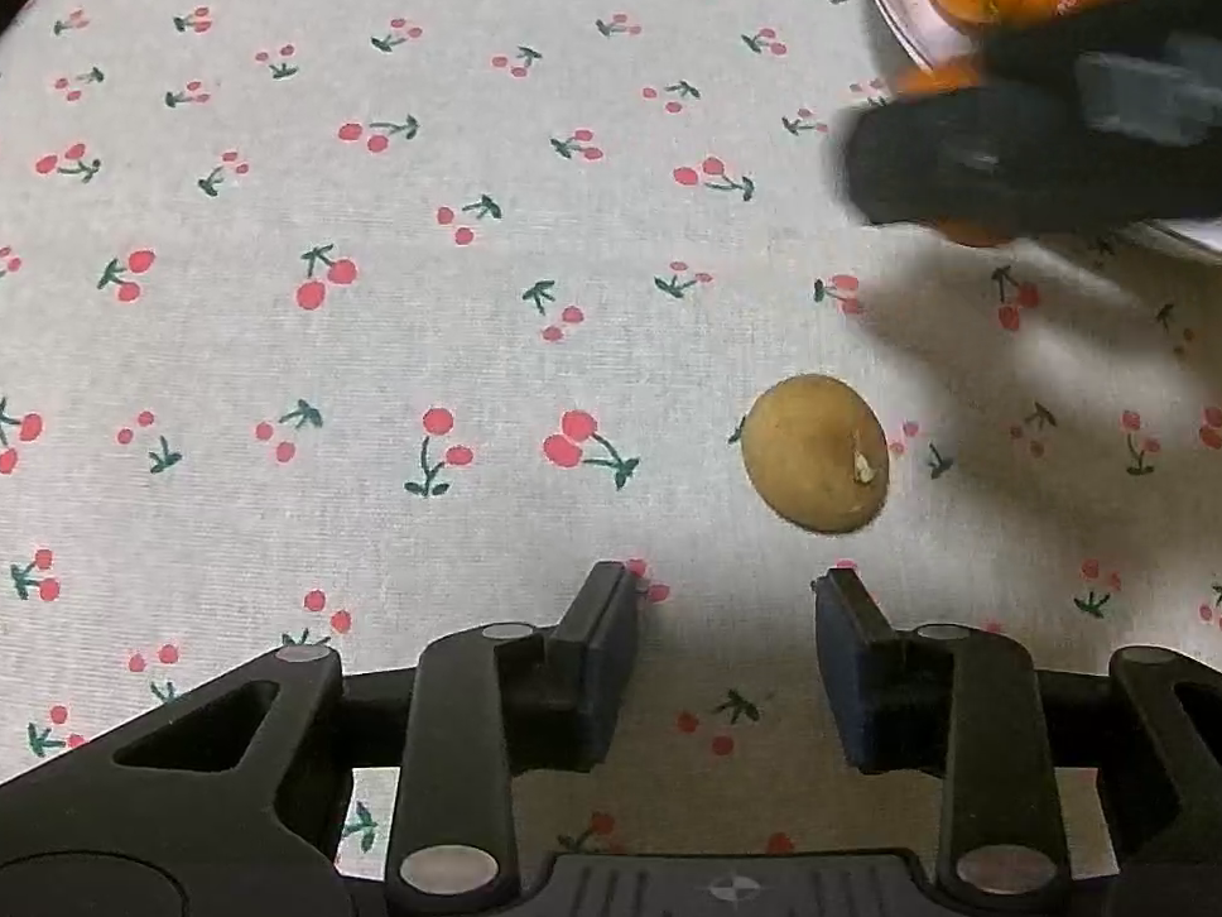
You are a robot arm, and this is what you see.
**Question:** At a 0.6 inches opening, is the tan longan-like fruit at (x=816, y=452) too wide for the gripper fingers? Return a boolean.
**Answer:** true

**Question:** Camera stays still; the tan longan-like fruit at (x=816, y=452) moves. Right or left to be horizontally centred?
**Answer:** left

